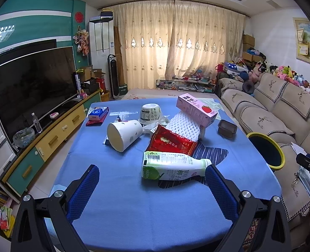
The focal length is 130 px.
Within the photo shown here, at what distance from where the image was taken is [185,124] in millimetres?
363

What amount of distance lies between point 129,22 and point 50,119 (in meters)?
2.525

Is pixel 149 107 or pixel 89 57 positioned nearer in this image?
pixel 149 107

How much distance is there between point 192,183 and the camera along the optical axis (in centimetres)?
26.2

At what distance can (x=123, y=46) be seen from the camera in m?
2.490

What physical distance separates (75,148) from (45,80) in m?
1.559

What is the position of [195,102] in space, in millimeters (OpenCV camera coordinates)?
(121, -72, 374)

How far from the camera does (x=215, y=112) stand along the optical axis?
0.347 metres

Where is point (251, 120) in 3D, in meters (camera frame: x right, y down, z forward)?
(1.066, -0.069, 1.140)

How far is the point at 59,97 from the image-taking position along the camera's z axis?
1.466 meters

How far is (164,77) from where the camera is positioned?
2855mm

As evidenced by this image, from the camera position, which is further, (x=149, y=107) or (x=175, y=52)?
(x=175, y=52)

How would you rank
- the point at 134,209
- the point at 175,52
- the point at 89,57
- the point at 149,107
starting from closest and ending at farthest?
the point at 134,209, the point at 149,107, the point at 89,57, the point at 175,52

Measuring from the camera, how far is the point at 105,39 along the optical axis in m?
2.044

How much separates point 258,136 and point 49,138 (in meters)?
1.835

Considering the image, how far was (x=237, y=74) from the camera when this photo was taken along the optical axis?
193.5 centimetres

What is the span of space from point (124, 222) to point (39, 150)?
142.2 centimetres
